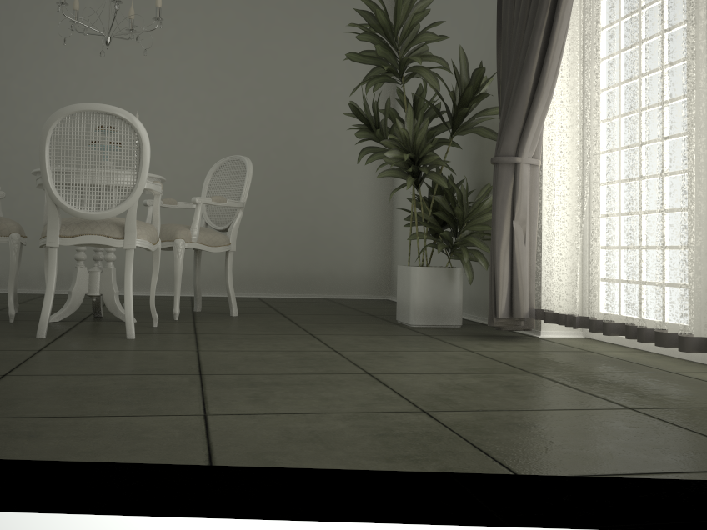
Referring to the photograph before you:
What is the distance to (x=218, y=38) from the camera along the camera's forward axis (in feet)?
21.5

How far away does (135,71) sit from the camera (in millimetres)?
6405

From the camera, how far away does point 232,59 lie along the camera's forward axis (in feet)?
21.6

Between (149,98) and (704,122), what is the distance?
4956 millimetres

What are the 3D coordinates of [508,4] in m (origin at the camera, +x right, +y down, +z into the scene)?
(0.85, -1.42, 3.93)

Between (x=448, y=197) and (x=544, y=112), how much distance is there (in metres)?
1.13

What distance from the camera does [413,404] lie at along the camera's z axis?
213 cm

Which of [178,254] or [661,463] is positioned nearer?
[661,463]

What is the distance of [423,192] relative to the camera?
19.8 ft

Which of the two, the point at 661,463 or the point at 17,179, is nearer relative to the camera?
the point at 661,463

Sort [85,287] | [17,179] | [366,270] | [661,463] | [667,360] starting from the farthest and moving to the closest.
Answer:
[366,270] > [17,179] > [85,287] > [667,360] > [661,463]

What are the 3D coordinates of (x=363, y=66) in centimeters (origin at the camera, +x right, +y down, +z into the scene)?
(10, -189, 687)

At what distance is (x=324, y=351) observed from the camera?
10.5 feet

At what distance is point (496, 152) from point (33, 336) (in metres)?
2.44

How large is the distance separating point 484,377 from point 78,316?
2.73 m

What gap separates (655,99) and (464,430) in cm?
184

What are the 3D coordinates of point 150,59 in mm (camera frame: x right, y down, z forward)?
(-1823, -1840, 6432)

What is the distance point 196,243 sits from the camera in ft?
14.4

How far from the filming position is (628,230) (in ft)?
10.2

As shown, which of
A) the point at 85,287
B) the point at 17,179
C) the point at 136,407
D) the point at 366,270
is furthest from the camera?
the point at 366,270

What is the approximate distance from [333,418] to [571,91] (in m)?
2.37

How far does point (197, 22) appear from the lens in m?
6.51

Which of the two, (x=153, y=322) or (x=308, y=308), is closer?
(x=153, y=322)
